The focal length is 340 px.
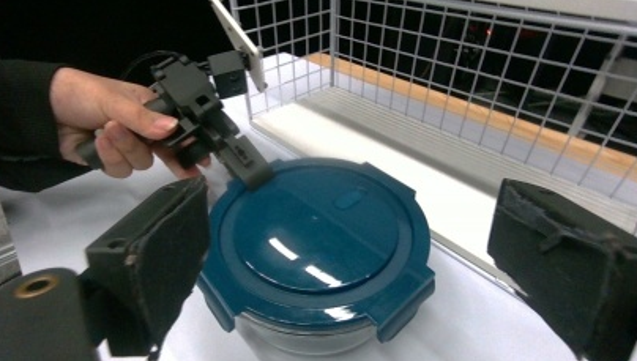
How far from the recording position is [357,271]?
194 millimetres

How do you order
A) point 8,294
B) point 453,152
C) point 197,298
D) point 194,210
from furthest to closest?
point 453,152, point 197,298, point 194,210, point 8,294

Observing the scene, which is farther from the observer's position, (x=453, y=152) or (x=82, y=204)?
(x=453, y=152)

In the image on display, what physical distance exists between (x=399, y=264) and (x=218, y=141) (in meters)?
0.15

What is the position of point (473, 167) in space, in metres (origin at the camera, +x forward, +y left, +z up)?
(0.366, -0.166, 0.013)

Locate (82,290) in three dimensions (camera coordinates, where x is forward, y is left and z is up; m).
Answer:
(0.061, 0.043, -0.020)

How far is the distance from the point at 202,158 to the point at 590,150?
1.464 feet

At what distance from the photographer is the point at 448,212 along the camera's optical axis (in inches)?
12.36

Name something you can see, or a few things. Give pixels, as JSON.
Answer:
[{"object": "round glass container", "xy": [312, 338]}]

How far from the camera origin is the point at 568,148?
0.41 meters

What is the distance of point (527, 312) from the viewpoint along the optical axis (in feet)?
0.82

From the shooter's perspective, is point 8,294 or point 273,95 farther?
point 273,95

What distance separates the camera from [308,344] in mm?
202

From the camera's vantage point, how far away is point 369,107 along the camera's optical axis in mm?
476

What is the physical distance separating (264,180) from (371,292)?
0.373 ft

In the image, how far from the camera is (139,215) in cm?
7.5

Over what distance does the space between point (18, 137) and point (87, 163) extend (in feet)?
0.19

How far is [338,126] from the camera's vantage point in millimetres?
435
